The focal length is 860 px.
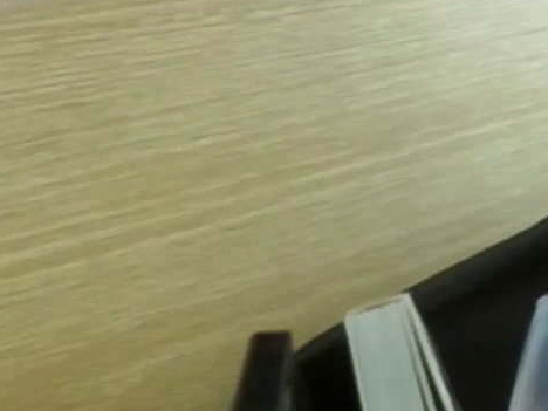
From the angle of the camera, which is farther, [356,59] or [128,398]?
[356,59]

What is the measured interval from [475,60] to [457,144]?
0.033 meters

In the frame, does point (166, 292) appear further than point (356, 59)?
No

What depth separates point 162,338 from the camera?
25.3cm

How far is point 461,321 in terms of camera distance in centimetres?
25.6

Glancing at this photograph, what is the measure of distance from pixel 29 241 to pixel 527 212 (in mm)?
158

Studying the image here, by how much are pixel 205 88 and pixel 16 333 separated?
0.308 ft

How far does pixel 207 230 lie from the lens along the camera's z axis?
265 mm

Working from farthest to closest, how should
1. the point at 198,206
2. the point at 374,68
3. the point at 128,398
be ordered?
the point at 374,68 → the point at 198,206 → the point at 128,398

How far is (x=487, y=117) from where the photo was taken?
0.292 meters

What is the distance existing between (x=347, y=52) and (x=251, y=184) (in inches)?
2.29

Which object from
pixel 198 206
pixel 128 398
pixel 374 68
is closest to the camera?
pixel 128 398

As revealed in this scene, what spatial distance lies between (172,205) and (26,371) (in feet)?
0.208

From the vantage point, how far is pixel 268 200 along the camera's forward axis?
0.271 metres

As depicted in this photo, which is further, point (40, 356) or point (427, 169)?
point (427, 169)

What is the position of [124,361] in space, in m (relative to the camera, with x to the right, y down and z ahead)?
(-0.042, 0.045, 0.250)

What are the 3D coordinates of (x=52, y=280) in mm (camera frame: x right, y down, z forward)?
(-63, 22, 254)

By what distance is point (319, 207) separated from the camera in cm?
27.3

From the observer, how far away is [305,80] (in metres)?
0.286

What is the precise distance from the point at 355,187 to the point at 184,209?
5.5 cm

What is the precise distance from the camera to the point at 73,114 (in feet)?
0.887

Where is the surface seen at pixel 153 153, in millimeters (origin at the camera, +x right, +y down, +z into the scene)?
(-36, -15, 270)

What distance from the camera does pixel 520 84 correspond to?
0.977 ft
